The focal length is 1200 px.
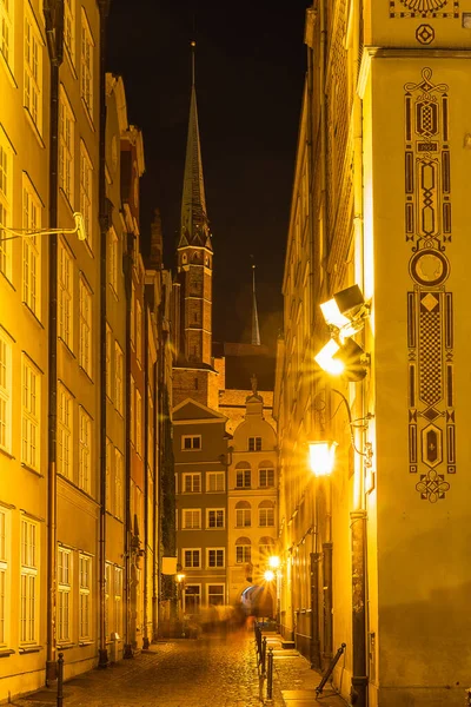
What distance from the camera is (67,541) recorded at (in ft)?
75.0

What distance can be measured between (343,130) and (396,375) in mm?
6988

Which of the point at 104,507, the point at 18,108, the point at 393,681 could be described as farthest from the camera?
the point at 104,507

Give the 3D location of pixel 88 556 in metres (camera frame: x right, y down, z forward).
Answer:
(-3.16, 4.38, 25.97)

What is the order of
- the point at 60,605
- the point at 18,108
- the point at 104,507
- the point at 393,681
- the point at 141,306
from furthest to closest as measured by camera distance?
1. the point at 141,306
2. the point at 104,507
3. the point at 60,605
4. the point at 18,108
5. the point at 393,681

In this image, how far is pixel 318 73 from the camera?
26.8 meters

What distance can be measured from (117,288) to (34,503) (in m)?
14.1

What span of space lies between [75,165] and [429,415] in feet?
40.6

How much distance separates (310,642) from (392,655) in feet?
51.3

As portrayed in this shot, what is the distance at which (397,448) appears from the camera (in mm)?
14227

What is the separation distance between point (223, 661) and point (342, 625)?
45.9 ft

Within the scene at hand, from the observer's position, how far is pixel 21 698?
17688 millimetres

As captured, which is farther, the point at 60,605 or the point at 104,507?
the point at 104,507

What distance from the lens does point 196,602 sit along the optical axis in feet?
248

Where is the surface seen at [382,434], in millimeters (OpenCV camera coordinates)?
(1734, 954, 14250)

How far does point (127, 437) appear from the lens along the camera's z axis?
1342 inches

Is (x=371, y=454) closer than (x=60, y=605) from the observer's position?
Yes

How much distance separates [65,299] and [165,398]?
31571mm

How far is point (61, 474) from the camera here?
22141 millimetres

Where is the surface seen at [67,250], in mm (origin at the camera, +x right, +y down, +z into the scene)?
(-3188, -1957, 22891)

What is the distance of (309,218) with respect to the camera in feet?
96.2

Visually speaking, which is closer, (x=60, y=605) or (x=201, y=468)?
(x=60, y=605)

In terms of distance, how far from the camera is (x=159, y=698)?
67.2 feet
